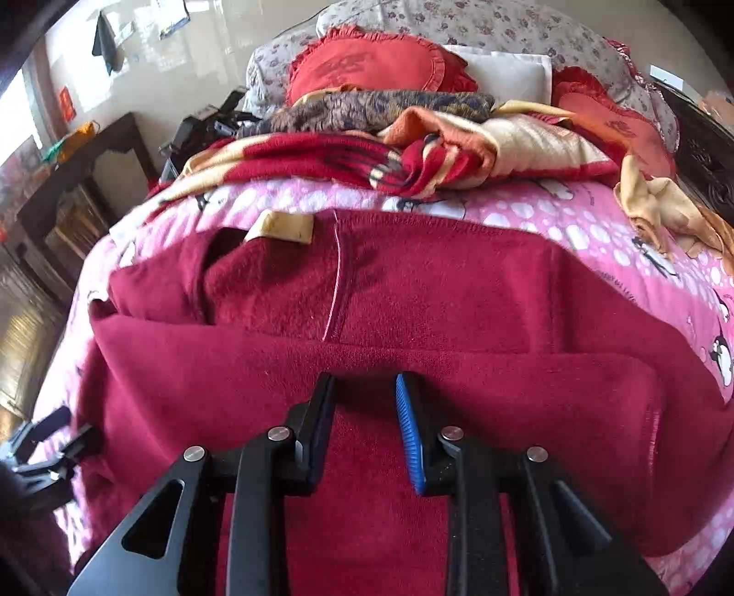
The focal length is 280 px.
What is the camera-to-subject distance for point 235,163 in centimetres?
20.5

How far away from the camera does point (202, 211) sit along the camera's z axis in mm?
202

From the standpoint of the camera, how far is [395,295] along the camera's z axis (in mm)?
130

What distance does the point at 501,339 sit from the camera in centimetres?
11.1

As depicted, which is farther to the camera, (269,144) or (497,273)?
(269,144)

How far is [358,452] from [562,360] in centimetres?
9.3

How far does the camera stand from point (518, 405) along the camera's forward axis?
94 mm

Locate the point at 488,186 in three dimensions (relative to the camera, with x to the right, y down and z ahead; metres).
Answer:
(0.091, -0.092, 0.185)

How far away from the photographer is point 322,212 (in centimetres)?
16.1

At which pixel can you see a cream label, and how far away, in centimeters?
(280, 226), 15.6 centimeters

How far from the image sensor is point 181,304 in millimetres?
146

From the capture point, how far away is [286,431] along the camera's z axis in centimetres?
7.5

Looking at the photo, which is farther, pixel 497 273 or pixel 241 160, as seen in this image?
pixel 241 160

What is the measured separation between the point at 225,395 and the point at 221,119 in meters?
0.659

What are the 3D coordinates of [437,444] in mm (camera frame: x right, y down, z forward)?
(20, 39, 73)

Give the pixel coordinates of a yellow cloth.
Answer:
(664,206)

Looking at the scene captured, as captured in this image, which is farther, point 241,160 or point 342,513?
point 241,160

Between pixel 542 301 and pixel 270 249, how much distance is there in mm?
142

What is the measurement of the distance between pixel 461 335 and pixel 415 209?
0.102 m
